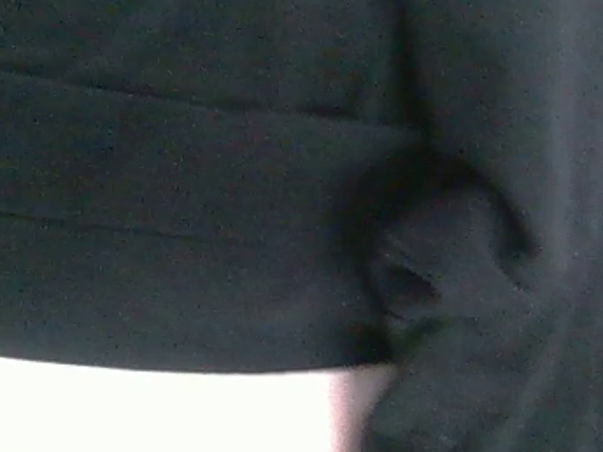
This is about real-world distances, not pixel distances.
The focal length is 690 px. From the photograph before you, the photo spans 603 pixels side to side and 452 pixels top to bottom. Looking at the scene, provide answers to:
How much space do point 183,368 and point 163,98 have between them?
79 millimetres

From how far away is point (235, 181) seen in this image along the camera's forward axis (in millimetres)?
208

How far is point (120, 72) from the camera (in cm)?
20.1

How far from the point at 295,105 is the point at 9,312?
0.337 feet

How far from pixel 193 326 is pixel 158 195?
0.04 m

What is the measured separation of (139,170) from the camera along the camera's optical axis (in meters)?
0.20

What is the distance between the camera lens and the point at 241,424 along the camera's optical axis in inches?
8.13

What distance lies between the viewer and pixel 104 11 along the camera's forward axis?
203 mm

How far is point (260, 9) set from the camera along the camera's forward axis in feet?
0.72

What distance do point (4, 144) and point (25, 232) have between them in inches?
0.97

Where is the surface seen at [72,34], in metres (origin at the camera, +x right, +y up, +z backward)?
(-0.065, 0.054, -0.199)

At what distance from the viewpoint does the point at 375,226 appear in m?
0.22

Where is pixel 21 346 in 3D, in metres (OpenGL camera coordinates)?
(-0.075, -0.032, -0.185)

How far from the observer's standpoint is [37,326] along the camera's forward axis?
0.18m

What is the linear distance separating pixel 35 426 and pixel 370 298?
0.10m

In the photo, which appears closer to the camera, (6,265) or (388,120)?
(6,265)

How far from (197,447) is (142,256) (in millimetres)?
59

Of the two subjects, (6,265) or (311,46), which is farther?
(311,46)

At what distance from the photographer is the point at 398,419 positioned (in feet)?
0.66

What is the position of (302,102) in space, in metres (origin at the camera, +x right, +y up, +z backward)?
(0.000, 0.038, -0.218)
